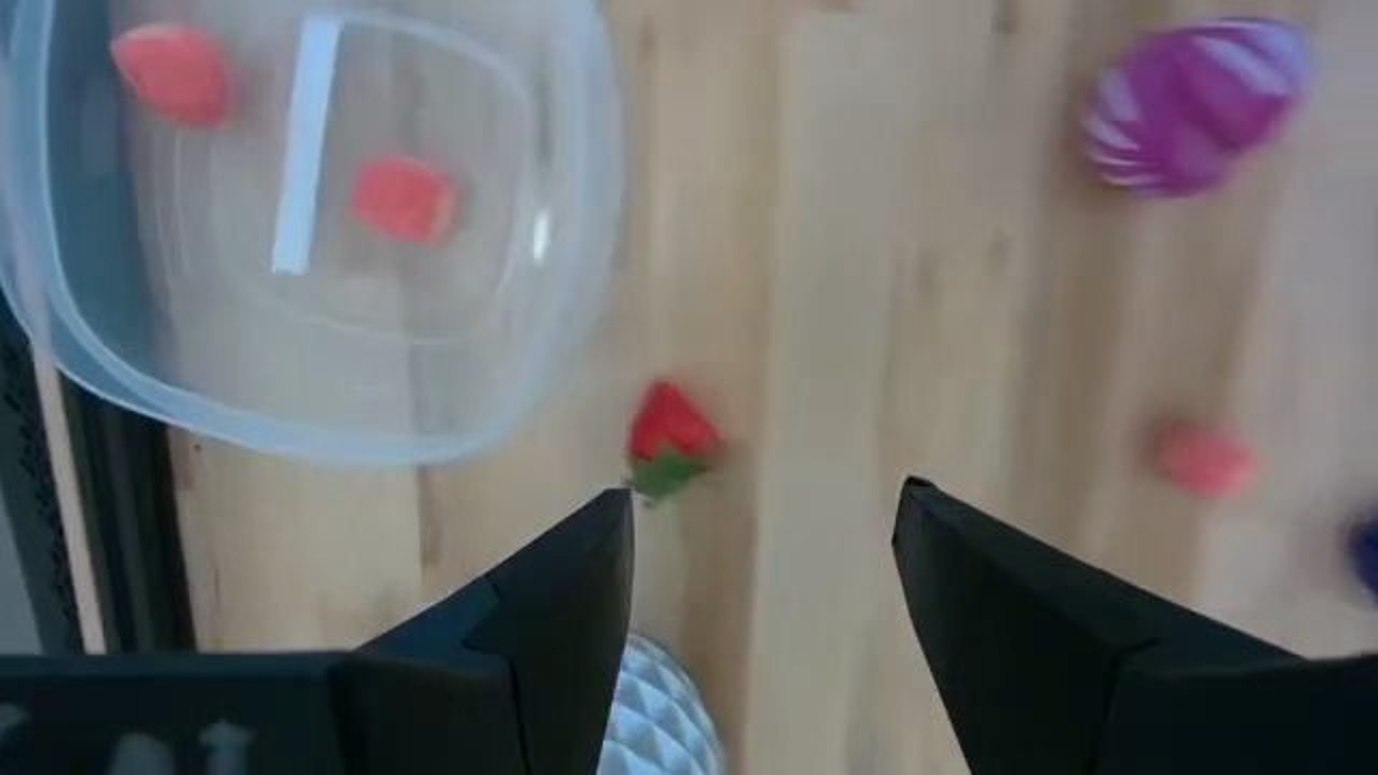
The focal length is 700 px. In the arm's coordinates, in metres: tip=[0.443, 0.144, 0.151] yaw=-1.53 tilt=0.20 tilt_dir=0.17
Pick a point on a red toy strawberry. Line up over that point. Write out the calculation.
Red toy strawberry: pixel (672, 440)
Spot straight below the gripper: (736, 386)
Gap right in the image ≈ -0.022 m
Gap up in the image ≈ -0.015 m
Image right, in the arm's axes = (cos(yaw), sin(yaw)) = (cos(-1.53), sin(-1.53)) = (0.041, -0.999)
Image up, in the arm's axes = (-sin(yaw), cos(yaw)) = (0.999, 0.041)
Move = gap right × image right + gap up × image up = -0.022 × (0.041, -0.999) + (-0.015) × (0.999, 0.041) = (-0.016, 0.021) m
New position = tip + move = (0.443, 0.144) + (-0.016, 0.021) = (0.427, 0.165) m
Length of the move = √((-0.016)² + 0.021²) = 0.026 m
Lined up before moving (within 0.02 m)? 0.026 ≥ 0.02, so no
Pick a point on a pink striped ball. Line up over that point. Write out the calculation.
Pink striped ball: pixel (1198, 95)
Spot straight below the gripper: (736, 386)
Gap right in the image ≈ 0.128 m
Gap up in the image ≈ 0.089 m
Image right, in the arm's axes = (cos(yaw), sin(yaw)) = (cos(-1.53), sin(-1.53)) = (0.041, -0.999)
Image up, in the arm's axes = (-sin(yaw), cos(yaw)) = (0.999, 0.041)
Move = gap right × image right + gap up × image up = 0.128 × (0.041, -0.999) + 0.089 × (0.999, 0.041) = (0.094, -0.124) m
New position = tip + move = (0.443, 0.144) + (0.094, -0.124) = (0.537, 0.020) m
Length of the move = √(0.094² + (-0.124)²) = 0.156 m
Lined up before moving (within 0.02 m)? 0.156 ≥ 0.02, so no
